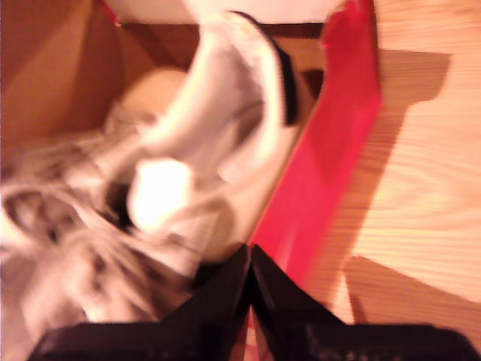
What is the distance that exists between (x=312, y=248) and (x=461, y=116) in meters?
0.124

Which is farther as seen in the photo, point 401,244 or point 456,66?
point 456,66

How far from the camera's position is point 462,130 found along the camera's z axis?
0.688 feet

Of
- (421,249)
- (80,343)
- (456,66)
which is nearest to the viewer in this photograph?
(80,343)

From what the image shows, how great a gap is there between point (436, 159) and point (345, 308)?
0.104 meters

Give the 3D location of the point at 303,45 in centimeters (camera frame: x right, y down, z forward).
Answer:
(5.0, -11.6, 29.4)

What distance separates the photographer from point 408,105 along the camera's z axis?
0.763 feet

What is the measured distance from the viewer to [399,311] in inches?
6.97

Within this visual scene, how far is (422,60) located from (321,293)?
7.01 inches

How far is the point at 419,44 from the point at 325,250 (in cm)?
17.0

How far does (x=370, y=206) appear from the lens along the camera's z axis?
0.209 meters

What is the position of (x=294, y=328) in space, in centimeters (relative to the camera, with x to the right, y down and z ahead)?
(0.9, 2.8, 6.5)

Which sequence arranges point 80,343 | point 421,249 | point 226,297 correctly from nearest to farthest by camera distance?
point 80,343 < point 226,297 < point 421,249

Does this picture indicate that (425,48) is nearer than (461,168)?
No

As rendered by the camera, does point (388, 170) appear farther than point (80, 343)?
Yes

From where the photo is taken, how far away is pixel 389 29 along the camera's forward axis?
27.1 centimetres

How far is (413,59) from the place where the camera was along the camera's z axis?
0.815 feet

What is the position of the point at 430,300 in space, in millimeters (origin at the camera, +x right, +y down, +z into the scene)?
(94, 61, 174)

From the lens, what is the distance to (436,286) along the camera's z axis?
0.176 metres

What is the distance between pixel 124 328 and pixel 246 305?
0.189ft

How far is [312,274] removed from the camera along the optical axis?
20.3 centimetres

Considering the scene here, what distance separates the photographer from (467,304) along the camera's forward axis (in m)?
0.168

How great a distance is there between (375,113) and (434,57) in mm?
63
